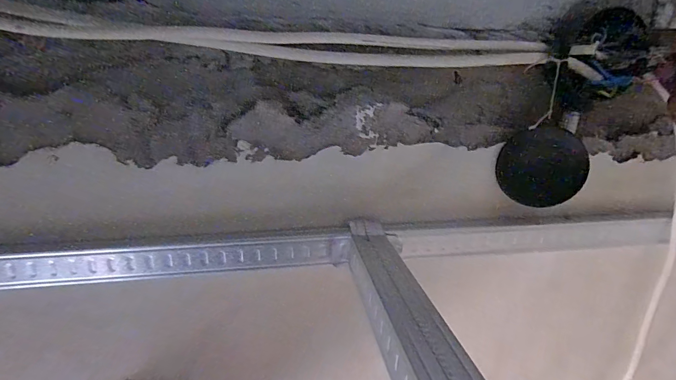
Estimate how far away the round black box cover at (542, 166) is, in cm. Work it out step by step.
Edge pixels: (494, 167), (589, 167)
Real size ≈ 9.7 cm
Size in the image = 589 − 494 = 95 px
Focal length ≈ 350 px
Distance = focal length × real size ÷ size in the image = 350 × 9.7 ÷ 95 = 35.7 cm
